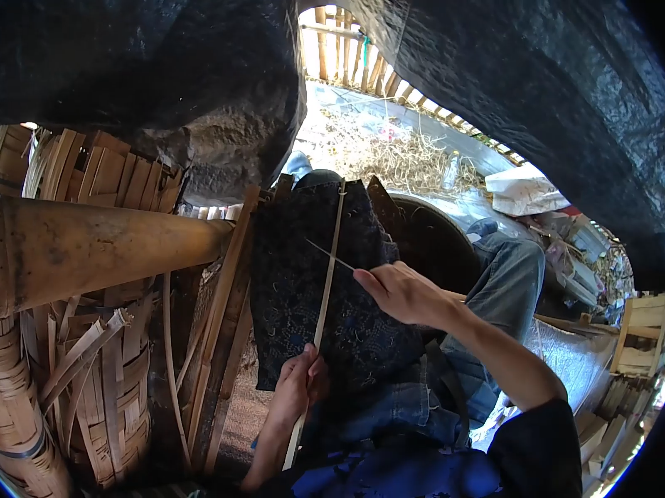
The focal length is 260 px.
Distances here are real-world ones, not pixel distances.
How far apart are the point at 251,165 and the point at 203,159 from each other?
0.491 feet

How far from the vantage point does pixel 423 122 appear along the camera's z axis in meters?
0.970

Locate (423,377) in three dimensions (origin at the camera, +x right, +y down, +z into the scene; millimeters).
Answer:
(151, 207, 356)

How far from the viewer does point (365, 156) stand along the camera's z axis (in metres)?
0.940

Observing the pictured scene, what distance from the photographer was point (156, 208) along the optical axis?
32.3 centimetres

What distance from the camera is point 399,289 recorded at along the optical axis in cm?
31.6

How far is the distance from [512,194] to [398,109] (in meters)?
0.653

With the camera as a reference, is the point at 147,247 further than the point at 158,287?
No

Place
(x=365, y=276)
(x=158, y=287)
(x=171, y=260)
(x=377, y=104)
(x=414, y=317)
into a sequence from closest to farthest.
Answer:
(x=171, y=260)
(x=414, y=317)
(x=365, y=276)
(x=158, y=287)
(x=377, y=104)

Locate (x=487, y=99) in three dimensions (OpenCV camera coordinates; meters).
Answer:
(0.367, -0.334, 0.431)

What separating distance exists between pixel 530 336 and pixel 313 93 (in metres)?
1.195

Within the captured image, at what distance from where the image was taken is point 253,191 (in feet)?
1.395

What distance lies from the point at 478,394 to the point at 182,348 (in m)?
0.608

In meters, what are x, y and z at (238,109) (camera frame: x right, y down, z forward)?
(-0.204, -0.312, 0.479)

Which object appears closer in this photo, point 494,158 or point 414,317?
point 414,317

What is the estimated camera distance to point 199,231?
332mm

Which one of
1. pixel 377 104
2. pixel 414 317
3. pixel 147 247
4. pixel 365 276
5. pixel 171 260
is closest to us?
pixel 147 247

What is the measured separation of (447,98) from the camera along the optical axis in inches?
20.34

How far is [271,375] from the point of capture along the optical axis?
353 mm

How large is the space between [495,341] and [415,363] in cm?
15.7

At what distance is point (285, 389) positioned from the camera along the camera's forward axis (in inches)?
10.77

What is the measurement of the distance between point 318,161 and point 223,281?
0.717m

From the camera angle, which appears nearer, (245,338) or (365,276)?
(365,276)
